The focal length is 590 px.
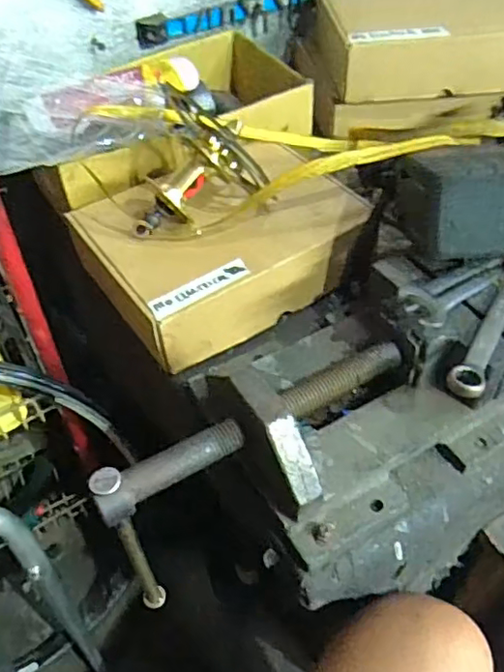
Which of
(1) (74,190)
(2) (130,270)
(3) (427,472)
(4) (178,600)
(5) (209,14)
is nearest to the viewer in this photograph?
(3) (427,472)

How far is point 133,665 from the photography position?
0.88 meters

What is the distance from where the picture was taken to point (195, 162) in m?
0.58

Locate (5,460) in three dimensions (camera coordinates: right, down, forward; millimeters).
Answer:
(-426, 216, 1013)

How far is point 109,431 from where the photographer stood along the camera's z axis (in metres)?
0.75

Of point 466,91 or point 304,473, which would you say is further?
point 466,91

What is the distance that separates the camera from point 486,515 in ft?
1.71

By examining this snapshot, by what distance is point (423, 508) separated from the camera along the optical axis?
472mm

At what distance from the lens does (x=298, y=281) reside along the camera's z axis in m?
0.59

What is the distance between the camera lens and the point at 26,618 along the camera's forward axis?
0.92 metres

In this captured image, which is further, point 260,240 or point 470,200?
point 260,240

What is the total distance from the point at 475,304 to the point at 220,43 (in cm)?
56.0

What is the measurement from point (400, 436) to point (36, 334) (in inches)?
16.18

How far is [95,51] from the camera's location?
0.77 metres

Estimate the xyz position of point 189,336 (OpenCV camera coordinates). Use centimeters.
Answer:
(-5.8, 0.1, 54.3)

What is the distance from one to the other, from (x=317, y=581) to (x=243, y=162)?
1.259ft

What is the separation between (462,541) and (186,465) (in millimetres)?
286

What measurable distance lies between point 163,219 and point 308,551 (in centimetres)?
34.9

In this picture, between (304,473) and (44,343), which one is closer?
(304,473)

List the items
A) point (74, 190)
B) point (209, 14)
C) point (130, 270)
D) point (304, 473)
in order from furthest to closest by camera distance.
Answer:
point (209, 14)
point (74, 190)
point (130, 270)
point (304, 473)

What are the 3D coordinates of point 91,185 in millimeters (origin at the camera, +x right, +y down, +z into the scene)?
(-175, -164, 647)

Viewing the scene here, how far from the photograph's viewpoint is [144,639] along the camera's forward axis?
2.942 feet

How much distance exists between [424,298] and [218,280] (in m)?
0.19
